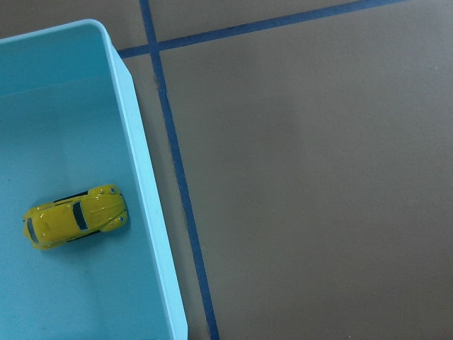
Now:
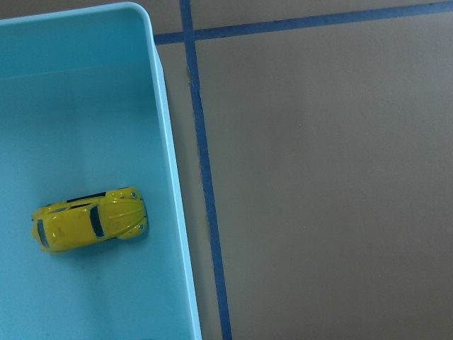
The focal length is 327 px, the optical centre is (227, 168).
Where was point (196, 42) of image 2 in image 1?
[160, 52]
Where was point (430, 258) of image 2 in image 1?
[395, 230]
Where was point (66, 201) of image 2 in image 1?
[53, 201]
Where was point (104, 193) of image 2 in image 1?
[86, 192]
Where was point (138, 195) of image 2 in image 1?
[117, 191]
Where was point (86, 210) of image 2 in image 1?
[69, 206]
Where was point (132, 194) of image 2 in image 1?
[111, 190]
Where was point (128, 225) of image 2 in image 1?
[109, 218]
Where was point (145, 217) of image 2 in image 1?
[125, 210]
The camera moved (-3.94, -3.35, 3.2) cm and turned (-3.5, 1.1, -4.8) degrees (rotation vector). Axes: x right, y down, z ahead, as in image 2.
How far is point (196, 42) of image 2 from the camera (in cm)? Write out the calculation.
Match in image 1: (160, 52)
Lens distortion: small
With the camera's turn undone = (160, 52) rotated by (3.5, -1.1, 4.8) degrees = (163, 23)
Shift in x = 163 - 196 = -33 px
Pixels from centre = 163 - 227 = -64 px
Depth = (focal length * move right - pixels from centre * move ahead) / shift = (327 * (-3.94) - (-64) * 3.2) / (-33) = (-1288.38 - (-204.8)) / (-33) = -1083.58 / (-33) = 32.8 cm
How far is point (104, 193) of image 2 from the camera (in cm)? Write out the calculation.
Match in image 1: (86, 192)
Lens distortion: small
With the camera's turn undone = (86, 192) rotated by (3.5, -1.1, 4.8) degrees = (78, 160)
Shift in y = 160 - 193 = -33 px
Pixels from centre = 160 - 168 = -8 px
Depth = (focal length * move down - pixels from centre * move ahead) / shift = (327 * (-3.35) - (-8) * 3.2) / (-33) = (-1095.45 - (-25.6)) / (-33) = -1069.85 / (-33) = 32.4 cm
